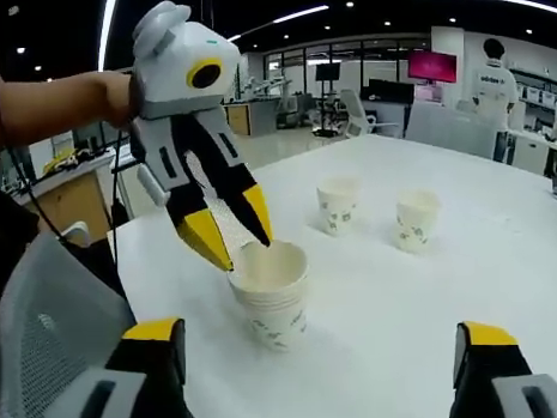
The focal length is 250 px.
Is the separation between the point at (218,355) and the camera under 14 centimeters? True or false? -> false
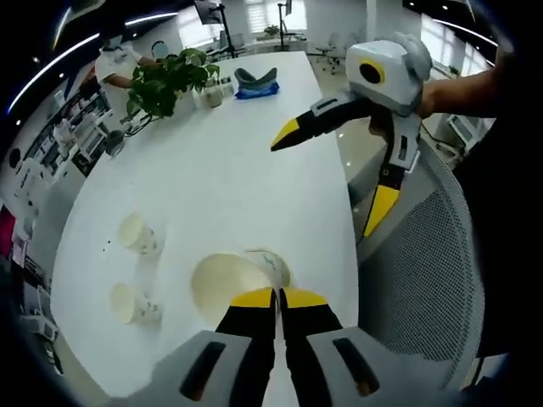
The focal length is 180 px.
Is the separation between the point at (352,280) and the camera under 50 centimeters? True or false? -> true
